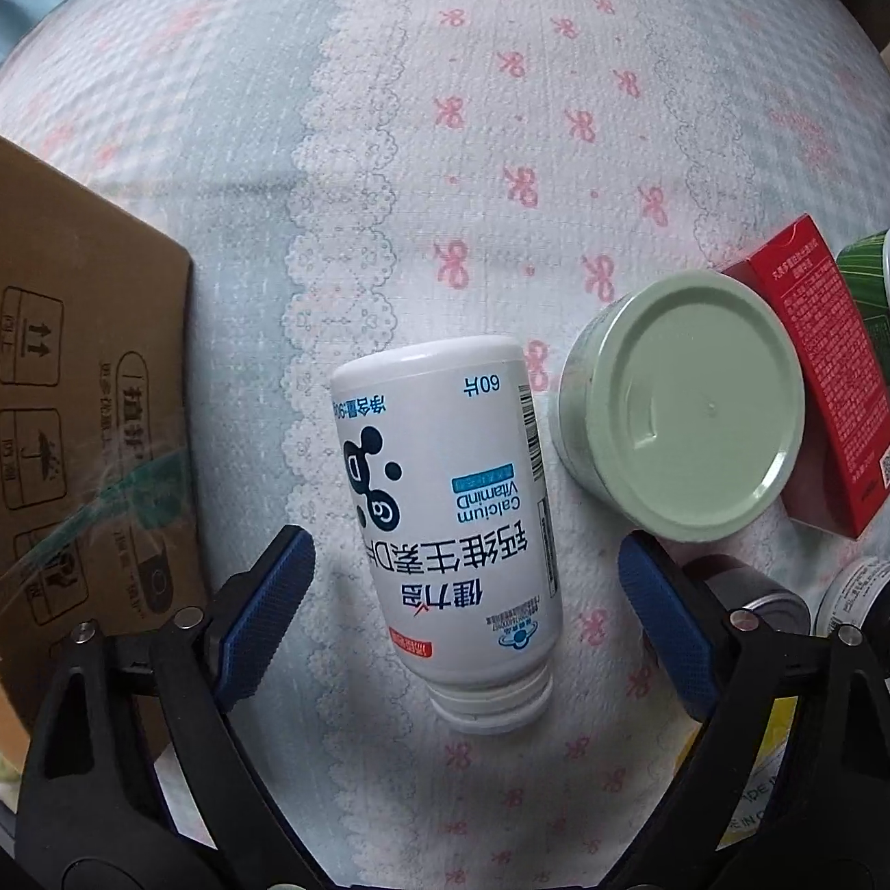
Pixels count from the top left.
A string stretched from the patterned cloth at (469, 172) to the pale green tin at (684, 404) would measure 3.9 inches.
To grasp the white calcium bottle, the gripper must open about 1.7 inches.
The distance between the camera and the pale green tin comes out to 3.6 inches.
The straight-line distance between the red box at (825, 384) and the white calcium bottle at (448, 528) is 4.4 inches.
